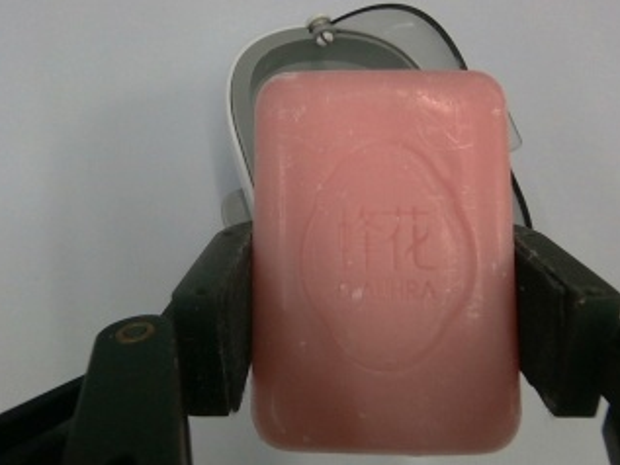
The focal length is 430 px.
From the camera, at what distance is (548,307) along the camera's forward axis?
0.223ft

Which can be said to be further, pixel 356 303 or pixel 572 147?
pixel 572 147

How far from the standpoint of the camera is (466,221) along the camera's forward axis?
7.3 cm

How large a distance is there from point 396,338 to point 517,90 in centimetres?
18.9

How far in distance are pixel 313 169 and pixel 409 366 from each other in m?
0.04

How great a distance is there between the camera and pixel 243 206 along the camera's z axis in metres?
0.19

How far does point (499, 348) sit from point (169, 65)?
7.73 inches

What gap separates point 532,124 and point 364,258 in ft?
0.58

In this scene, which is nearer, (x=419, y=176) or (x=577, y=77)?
(x=419, y=176)

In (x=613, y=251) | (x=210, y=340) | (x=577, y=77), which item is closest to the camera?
(x=210, y=340)

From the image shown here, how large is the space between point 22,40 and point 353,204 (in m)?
0.21

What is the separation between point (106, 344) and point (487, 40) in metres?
0.23

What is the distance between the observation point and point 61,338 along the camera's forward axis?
0.18 metres

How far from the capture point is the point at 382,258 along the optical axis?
74 mm

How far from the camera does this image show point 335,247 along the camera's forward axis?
7.5 centimetres

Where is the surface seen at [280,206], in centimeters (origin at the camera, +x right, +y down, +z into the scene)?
(-0.5, -0.5, 7.8)

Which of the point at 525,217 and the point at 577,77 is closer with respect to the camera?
the point at 525,217

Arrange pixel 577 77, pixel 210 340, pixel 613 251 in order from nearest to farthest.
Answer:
pixel 210 340 < pixel 613 251 < pixel 577 77

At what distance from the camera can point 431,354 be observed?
0.07 meters

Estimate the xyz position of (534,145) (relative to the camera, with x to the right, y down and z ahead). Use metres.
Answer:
(0.112, -0.044, 0.204)

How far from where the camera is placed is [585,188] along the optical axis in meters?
0.20

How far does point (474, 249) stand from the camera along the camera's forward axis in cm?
7.3

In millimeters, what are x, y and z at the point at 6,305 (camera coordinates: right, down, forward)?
(-122, 30, 180)
